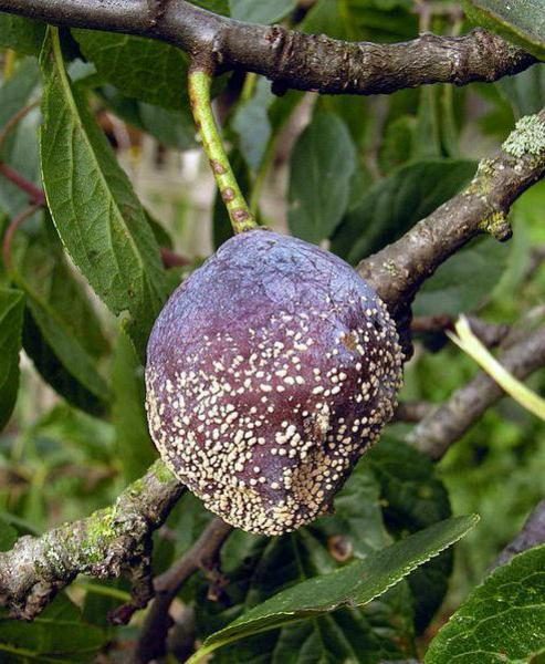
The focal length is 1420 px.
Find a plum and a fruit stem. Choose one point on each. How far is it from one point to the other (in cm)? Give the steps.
Plum: at (270, 380), depth ~ 18.9 cm
Fruit stem: at (217, 151), depth ~ 20.5 cm
Gap across the image ~ 3.3 cm
Depth gap = 20.5 - 18.9 = 1.6 cm
Distance = sqrt(gap across the image**2 + depth gap**2) = sqrt(3.3**2 + 1.6**2) = 3.7 cm
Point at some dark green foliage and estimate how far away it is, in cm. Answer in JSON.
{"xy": [98, 210], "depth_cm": 22.5}
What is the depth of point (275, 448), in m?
0.191
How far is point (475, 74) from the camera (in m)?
0.210
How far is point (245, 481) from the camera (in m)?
0.194
